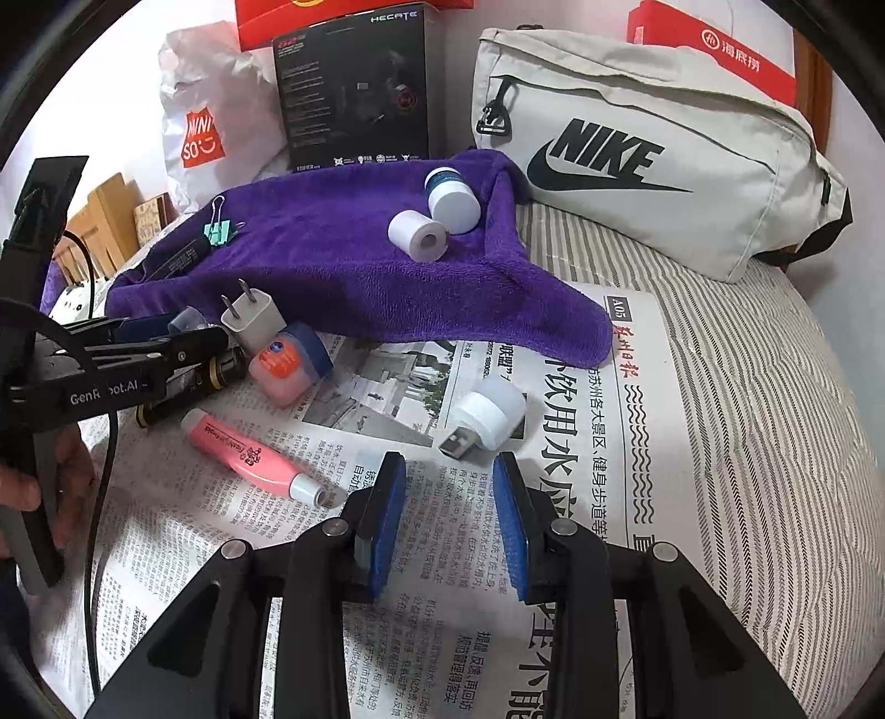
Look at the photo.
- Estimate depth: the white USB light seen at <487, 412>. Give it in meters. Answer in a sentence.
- The camera sees the white USB light seen at <487, 412> at a depth of 0.112 meters.
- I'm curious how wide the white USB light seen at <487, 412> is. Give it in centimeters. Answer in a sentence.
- To grasp the white USB light seen at <487, 412>, the gripper must open about 2.3 centimeters.
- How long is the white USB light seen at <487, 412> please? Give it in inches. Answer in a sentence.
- In real life, the white USB light seen at <487, 412> is about 1.4 inches long.
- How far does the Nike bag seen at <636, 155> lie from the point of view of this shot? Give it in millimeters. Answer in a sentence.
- The distance between the lens and the Nike bag seen at <636, 155> is 195 millimeters.
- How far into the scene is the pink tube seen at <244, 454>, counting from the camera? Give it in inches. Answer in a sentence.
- From where the picture was taken, the pink tube seen at <244, 454> is about 4.6 inches away.
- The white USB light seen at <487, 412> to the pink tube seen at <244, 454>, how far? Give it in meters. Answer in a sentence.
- The vector from the white USB light seen at <487, 412> to the pink tube seen at <244, 454> has a length of 0.098 meters.
